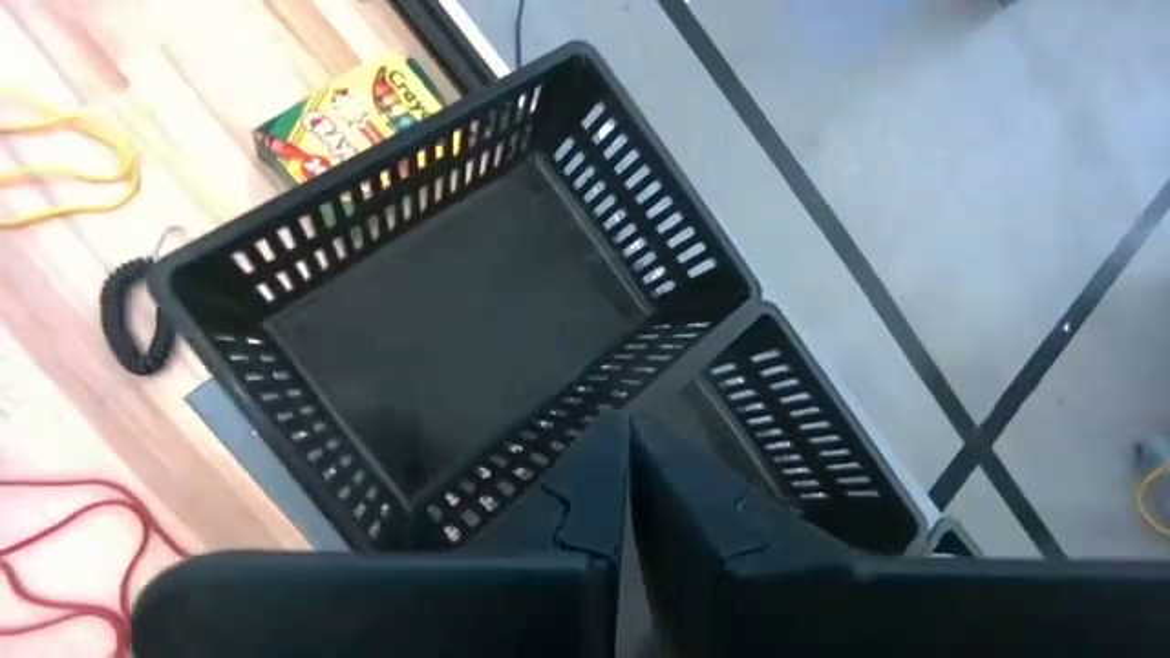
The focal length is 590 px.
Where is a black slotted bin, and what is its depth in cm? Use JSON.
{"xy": [452, 300], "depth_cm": 22.8}
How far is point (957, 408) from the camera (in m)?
1.58
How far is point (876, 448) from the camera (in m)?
0.22
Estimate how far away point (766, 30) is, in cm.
157.6
